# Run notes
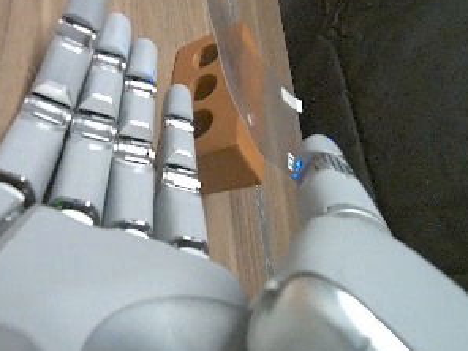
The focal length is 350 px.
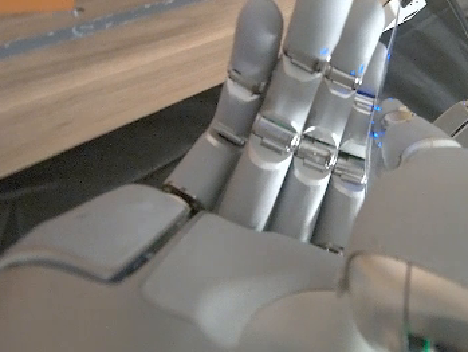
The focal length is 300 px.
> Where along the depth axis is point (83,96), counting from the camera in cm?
42.8 cm
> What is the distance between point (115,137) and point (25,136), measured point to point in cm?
14.5 cm
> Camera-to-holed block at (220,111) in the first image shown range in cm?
20.6 cm
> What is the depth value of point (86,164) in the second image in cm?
57.1 cm
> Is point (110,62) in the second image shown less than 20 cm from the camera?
no
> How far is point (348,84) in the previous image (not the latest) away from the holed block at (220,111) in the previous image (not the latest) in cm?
47.7 cm
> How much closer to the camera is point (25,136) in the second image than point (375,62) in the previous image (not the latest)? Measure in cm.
16.0 cm
